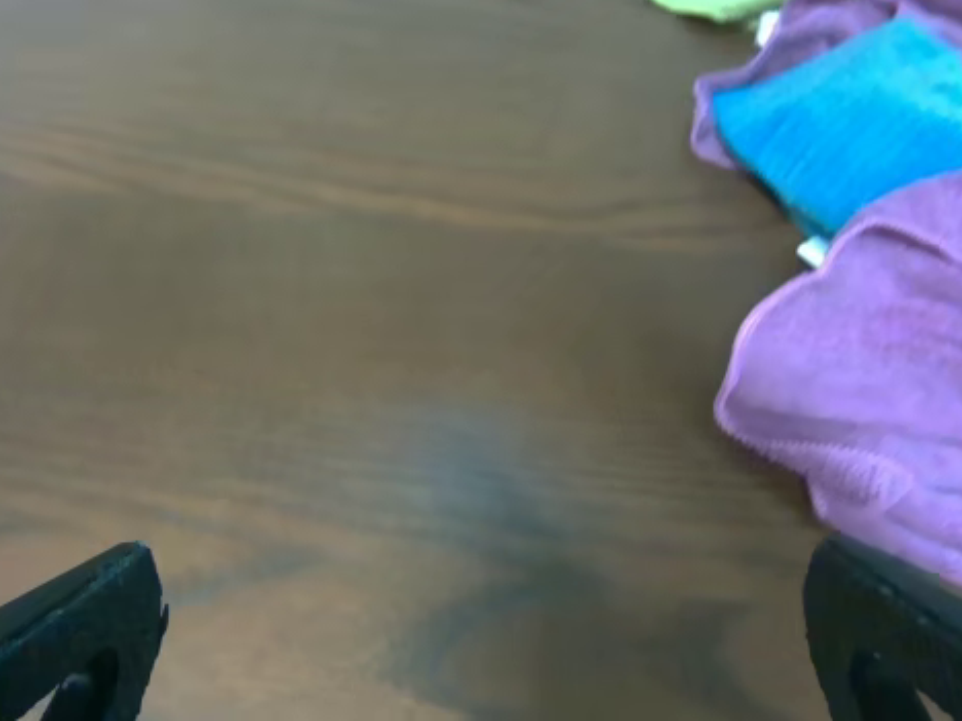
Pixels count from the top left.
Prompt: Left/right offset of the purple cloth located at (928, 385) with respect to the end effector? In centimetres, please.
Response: Right by 18.4 centimetres.

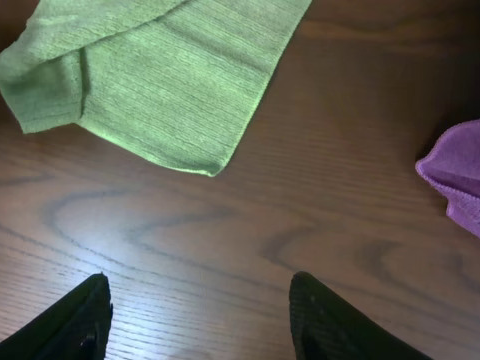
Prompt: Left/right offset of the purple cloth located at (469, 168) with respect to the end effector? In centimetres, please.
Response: Right by 23.3 centimetres.

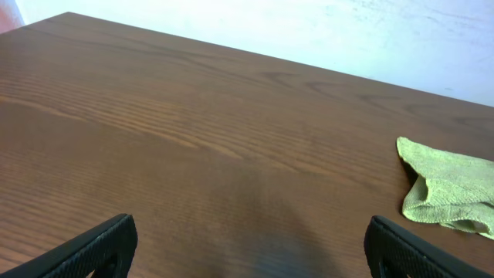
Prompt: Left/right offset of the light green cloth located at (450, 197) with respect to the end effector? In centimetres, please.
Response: Right by 26.0 centimetres.

